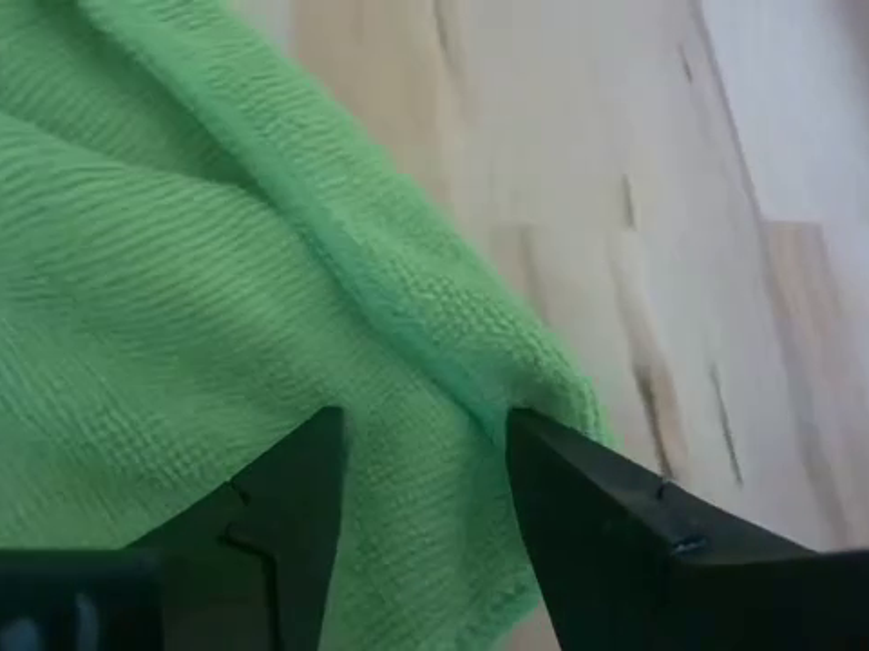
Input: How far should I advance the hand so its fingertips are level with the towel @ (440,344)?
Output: 0.6 cm
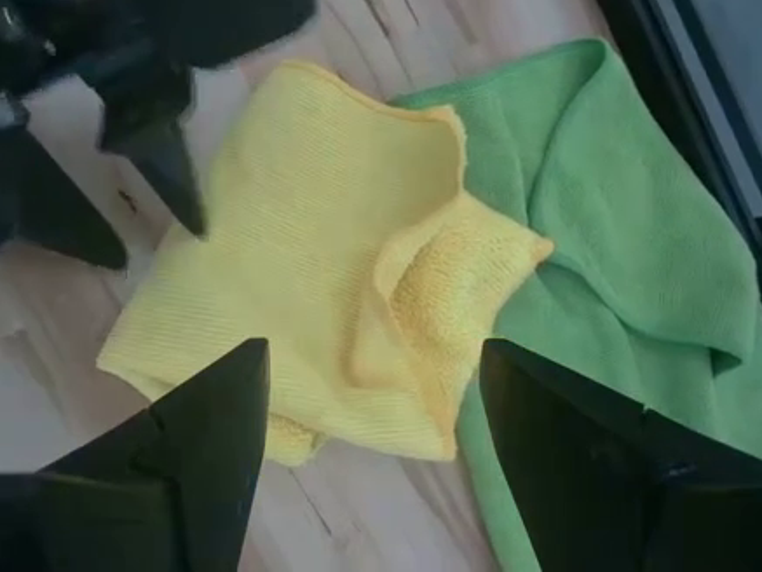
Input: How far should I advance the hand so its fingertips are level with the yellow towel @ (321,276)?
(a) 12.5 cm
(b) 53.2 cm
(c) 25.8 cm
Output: (a) 12.5 cm
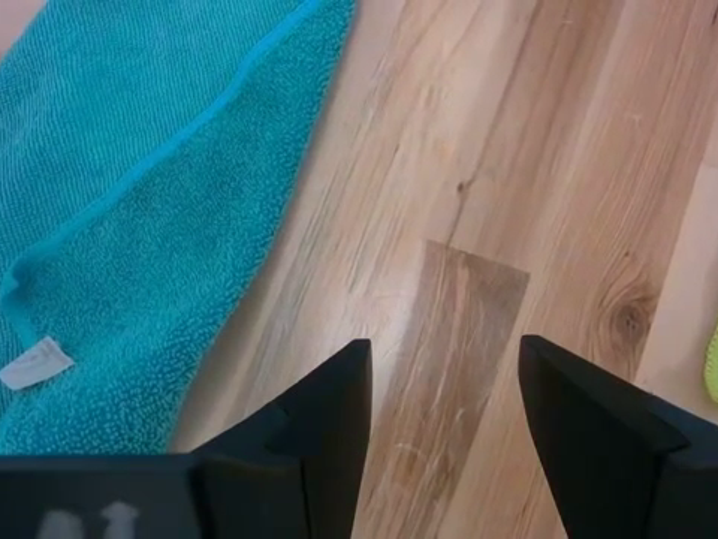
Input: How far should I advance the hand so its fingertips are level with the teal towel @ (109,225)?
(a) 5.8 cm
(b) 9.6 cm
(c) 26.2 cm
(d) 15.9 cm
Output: (b) 9.6 cm
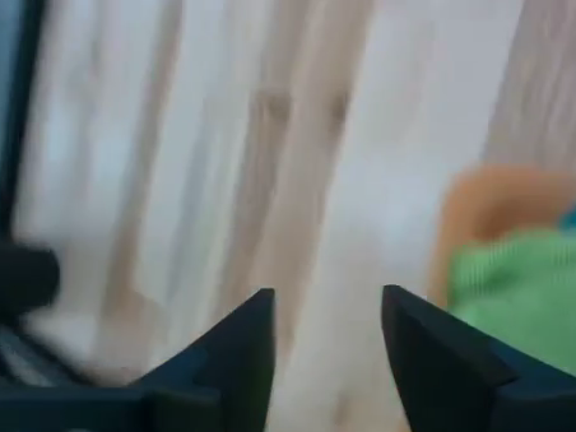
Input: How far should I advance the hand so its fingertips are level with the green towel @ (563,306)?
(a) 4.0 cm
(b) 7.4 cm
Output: (a) 4.0 cm
